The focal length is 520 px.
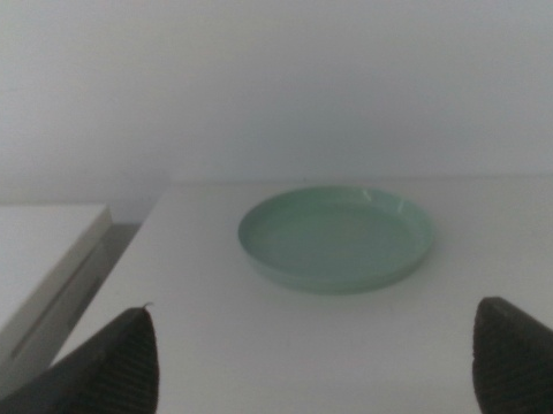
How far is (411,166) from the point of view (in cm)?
63.3

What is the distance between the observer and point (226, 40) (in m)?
0.582

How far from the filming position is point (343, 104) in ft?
1.980

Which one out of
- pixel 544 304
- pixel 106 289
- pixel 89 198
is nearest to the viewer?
pixel 544 304

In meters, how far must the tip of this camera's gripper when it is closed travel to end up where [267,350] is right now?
0.271

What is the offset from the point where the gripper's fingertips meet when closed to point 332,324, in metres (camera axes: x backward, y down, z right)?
(-0.279, 0.061, 0.033)

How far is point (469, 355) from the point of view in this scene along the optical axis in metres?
0.355

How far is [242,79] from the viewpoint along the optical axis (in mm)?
600

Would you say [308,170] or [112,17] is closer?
[112,17]

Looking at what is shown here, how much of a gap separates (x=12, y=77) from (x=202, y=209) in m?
0.269

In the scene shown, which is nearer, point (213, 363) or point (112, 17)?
point (213, 363)

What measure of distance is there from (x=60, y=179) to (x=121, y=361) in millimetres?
633

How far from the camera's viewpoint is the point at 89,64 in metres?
0.608

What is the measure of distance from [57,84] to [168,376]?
1.339ft

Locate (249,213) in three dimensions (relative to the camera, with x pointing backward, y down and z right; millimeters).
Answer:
(-540, 7, -28)

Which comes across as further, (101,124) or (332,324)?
(101,124)

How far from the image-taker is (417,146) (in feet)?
2.034

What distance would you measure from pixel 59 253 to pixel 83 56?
230 mm

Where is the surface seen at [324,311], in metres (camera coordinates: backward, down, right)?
(-0.413, 0.083, 0.038)

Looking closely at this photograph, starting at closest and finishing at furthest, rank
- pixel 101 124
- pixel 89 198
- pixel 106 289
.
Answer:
1. pixel 106 289
2. pixel 101 124
3. pixel 89 198

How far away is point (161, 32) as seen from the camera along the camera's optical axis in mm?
585

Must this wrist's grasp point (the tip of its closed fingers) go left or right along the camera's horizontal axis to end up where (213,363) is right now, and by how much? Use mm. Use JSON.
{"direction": "left", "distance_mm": 54}

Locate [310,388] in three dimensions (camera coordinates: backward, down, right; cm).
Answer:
(-34.2, 12.0, 2.2)

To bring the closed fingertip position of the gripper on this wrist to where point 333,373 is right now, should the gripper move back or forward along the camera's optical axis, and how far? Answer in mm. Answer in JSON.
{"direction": "forward", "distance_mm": 234}

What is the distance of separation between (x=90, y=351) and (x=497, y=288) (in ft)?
1.288

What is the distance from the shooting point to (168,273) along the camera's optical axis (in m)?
0.482

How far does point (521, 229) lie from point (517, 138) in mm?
150
